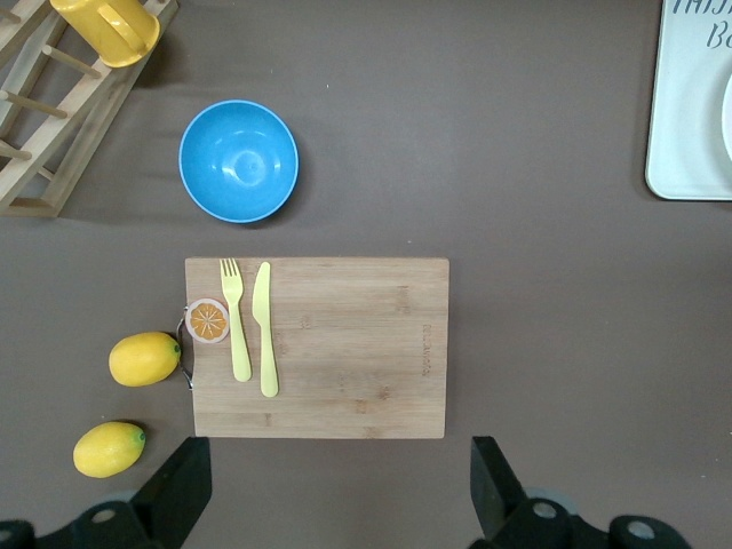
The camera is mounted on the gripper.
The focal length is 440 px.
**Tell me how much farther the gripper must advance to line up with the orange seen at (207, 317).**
Estimated 39.0 cm.

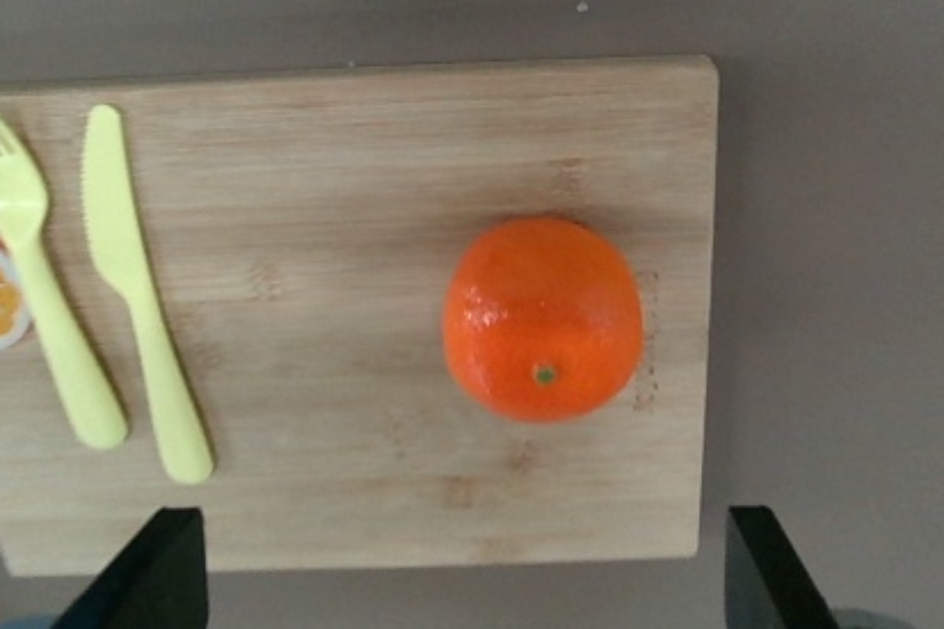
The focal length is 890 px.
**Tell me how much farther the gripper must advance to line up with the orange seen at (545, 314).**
Estimated 13.5 cm.

